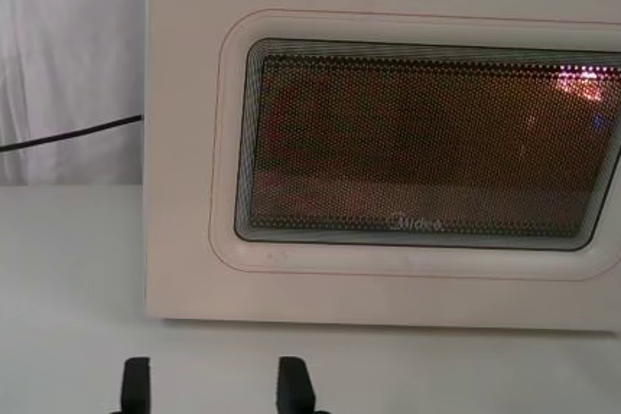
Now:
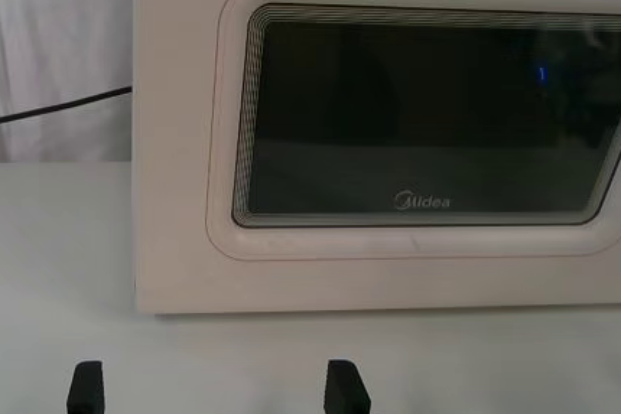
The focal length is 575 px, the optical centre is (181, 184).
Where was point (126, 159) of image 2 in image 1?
[135, 182]
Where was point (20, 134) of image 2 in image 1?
[37, 160]
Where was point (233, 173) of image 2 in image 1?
[233, 188]
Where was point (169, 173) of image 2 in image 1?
[177, 187]
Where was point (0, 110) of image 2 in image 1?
[18, 137]
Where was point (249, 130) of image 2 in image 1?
[247, 149]
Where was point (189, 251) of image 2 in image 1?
[195, 259]
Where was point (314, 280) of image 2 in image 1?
[308, 287]
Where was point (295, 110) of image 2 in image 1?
[288, 131]
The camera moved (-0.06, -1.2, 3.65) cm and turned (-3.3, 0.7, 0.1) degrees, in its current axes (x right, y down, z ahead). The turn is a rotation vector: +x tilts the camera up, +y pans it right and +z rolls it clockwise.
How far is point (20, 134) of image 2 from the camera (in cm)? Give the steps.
Match in image 1: (37, 160)
Lens distortion: small
With the camera's turn undone = (37, 160) rotated by (3.3, -0.7, -0.1) degrees = (29, 127)
Parallax in x = 29 - 20 = 9 px, too small to triangulate
Estimated depth ≈ 64.8 cm
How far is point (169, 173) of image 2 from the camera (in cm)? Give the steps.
Match in image 1: (177, 187)
Lens distortion: small
With the camera's turn undone = (177, 187) rotated by (3.3, -0.7, -0.1) degrees = (170, 154)
Parallax in y = 154 - 173 = -19 px
Pixels from centre = 154 - 184 = -30 px
Depth = (focal length · move down - pixels from centre · move ahead) / parallax = (575 · (-1.2) - (-30) · 3.65) / (-19) = (-690 - (-109.5)) / (-19) = -580.5 / (-19) = 30.6 cm
